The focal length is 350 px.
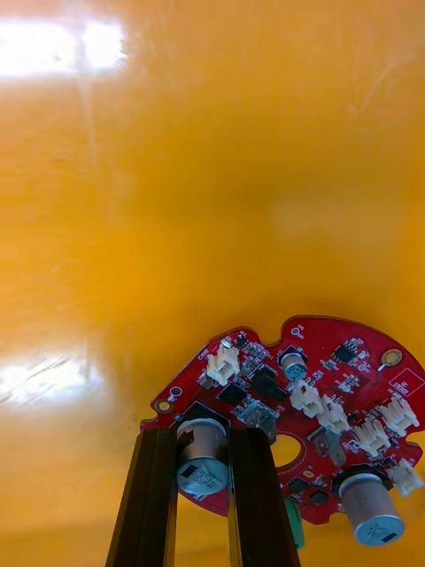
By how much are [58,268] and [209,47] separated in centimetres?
8.2

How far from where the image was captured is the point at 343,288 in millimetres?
134

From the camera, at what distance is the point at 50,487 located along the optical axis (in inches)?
6.15

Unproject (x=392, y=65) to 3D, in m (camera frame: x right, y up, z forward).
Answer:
(0.057, 0.064, 0.105)

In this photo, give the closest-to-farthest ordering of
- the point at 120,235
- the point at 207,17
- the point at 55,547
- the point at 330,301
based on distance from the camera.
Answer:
the point at 207,17 → the point at 120,235 → the point at 330,301 → the point at 55,547

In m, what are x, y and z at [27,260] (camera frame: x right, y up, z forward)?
(-0.058, 0.005, 0.114)

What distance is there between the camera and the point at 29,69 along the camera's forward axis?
0.093 meters

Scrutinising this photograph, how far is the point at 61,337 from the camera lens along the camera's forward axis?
12.7 cm

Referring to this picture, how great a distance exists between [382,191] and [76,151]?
0.102 m

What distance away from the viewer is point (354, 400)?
110mm

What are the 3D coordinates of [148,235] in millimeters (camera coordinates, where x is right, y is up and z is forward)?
(-19, 13, 116)

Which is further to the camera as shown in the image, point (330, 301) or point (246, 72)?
point (330, 301)

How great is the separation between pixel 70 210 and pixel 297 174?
0.243 feet

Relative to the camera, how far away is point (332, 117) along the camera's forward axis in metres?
0.108

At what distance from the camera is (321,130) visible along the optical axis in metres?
0.110

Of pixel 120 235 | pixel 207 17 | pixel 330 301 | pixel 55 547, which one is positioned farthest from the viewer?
pixel 55 547

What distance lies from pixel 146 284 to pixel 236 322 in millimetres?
37

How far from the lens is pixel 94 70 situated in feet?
0.313

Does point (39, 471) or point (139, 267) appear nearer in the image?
point (139, 267)

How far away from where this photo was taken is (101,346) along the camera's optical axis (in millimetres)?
130

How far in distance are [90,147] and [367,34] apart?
3.44 inches

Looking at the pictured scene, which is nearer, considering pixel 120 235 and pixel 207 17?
pixel 207 17

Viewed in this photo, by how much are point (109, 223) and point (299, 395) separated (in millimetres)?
81
